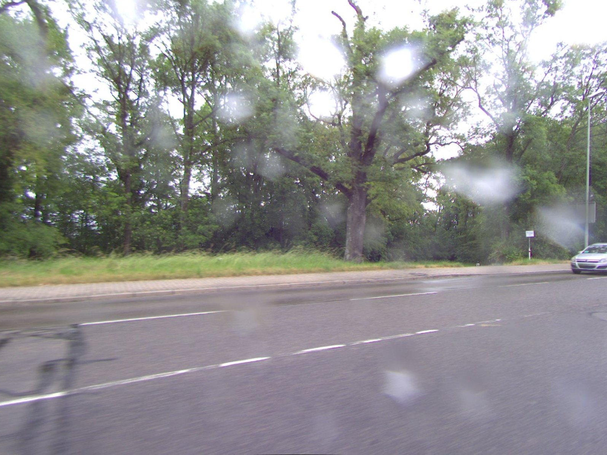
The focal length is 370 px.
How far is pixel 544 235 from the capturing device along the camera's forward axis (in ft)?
88.1

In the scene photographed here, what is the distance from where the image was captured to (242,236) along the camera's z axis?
110ft

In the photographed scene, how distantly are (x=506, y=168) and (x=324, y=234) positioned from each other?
1528 cm

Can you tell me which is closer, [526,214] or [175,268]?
[175,268]

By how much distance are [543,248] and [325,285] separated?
2233 centimetres

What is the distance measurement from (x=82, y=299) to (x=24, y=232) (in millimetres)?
12128

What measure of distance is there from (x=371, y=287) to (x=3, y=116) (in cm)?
1587

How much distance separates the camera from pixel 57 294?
9.06m

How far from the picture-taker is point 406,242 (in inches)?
3019

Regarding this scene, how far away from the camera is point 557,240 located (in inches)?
1118

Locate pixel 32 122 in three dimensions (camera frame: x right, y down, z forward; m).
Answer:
(-10.57, -3.93, 14.51)

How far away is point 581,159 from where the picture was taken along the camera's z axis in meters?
29.0

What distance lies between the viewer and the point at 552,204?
2840 cm

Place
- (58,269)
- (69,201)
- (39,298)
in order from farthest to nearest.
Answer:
(69,201) → (58,269) → (39,298)

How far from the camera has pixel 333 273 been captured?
1423 centimetres

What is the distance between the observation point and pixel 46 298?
8593 mm

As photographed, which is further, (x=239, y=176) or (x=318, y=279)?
(x=239, y=176)

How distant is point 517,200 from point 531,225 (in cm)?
247

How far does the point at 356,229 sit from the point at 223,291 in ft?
38.0

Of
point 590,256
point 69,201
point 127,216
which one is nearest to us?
point 590,256

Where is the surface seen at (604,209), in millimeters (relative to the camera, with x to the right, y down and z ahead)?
(24073, -1336, 30010)

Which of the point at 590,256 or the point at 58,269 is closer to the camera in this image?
the point at 58,269

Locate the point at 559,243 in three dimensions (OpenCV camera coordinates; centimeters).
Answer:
(1893, 113, 2773)
